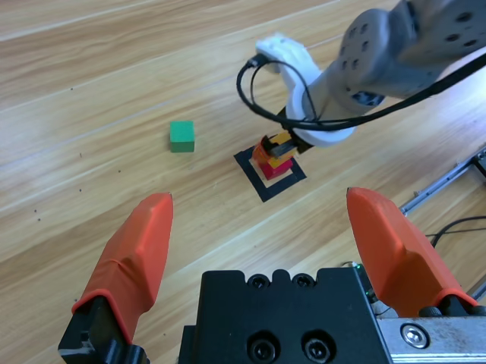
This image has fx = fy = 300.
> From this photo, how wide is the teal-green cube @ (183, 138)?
~4.0cm
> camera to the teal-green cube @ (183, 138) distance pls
~50.1cm
